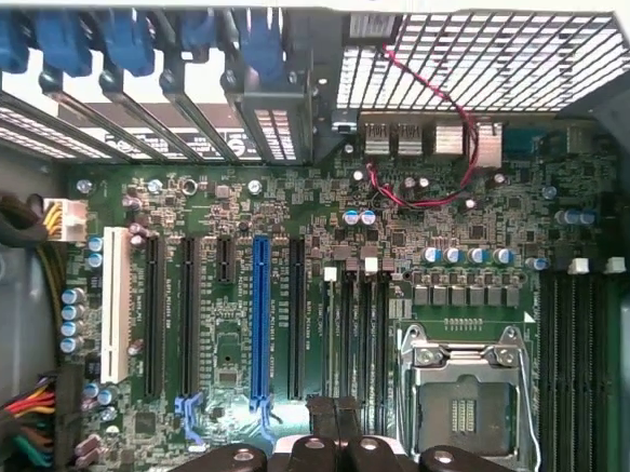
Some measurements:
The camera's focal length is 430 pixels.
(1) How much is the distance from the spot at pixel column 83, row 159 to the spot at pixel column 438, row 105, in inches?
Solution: 7.6 inches
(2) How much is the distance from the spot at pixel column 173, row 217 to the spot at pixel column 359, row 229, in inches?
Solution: 4.3 inches
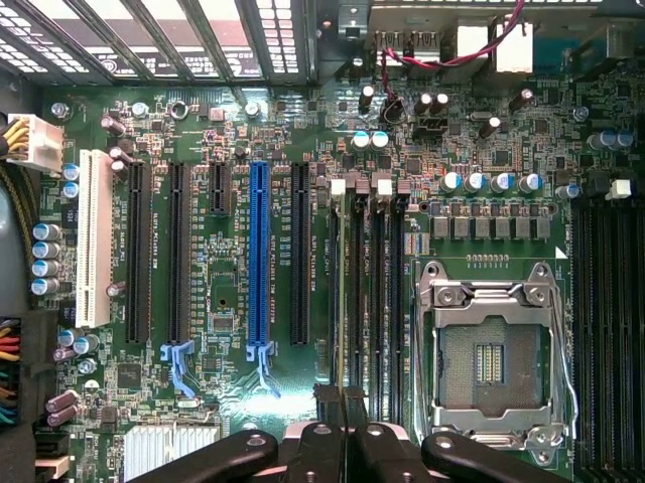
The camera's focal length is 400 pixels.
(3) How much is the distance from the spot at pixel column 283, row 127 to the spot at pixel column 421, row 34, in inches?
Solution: 3.2 inches
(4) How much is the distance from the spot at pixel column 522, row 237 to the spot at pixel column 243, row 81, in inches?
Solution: 6.4 inches
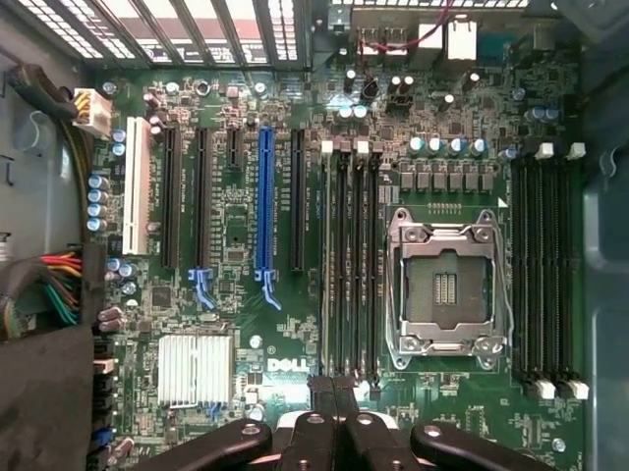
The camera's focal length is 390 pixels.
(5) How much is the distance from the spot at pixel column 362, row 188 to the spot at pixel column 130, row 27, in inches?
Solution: 6.4 inches
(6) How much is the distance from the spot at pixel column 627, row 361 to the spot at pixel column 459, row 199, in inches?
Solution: 5.2 inches
